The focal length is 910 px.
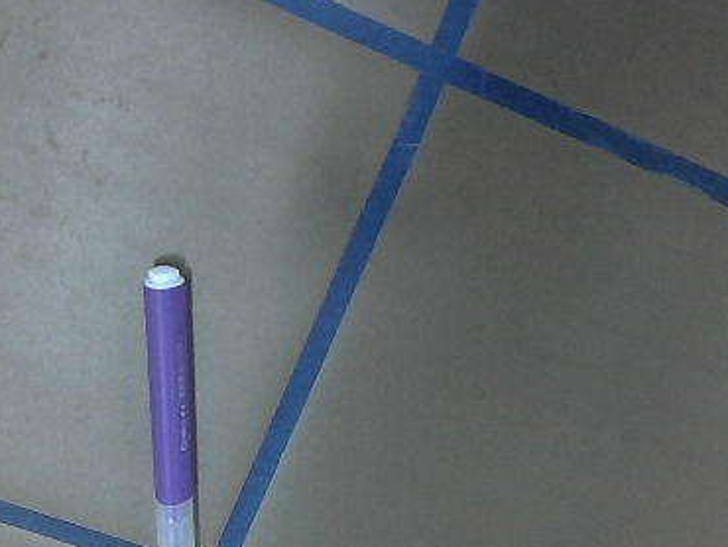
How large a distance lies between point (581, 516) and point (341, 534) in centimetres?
10.6

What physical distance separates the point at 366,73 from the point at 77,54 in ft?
0.343

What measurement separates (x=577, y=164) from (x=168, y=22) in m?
0.162

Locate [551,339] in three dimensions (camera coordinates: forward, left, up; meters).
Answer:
(0.374, -0.077, -0.027)

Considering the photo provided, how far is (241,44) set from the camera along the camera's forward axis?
1.098 ft

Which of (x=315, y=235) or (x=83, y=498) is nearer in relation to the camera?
(x=315, y=235)

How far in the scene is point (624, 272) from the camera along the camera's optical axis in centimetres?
36.8

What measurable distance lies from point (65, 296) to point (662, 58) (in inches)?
9.68

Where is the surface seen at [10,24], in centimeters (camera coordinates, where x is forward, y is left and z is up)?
(32.8, 12.5, 8.8)

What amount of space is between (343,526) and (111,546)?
10.0 centimetres

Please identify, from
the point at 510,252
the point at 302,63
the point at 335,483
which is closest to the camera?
the point at 302,63

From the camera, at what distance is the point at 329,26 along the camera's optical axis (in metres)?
0.335

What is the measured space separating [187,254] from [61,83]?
0.077 meters

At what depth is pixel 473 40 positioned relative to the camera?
0.339 m

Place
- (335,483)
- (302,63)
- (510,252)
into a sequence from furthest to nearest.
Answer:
(335,483), (510,252), (302,63)

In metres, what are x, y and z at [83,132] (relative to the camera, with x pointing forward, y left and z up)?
(0.340, 0.104, 0.052)

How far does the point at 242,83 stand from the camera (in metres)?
0.339

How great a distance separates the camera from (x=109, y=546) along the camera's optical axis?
38.9cm

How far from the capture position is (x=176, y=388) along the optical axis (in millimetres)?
359

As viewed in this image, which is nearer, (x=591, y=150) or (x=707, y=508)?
(x=591, y=150)

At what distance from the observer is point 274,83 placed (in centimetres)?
33.9

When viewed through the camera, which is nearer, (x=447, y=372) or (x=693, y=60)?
(x=693, y=60)

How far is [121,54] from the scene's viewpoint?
333 millimetres
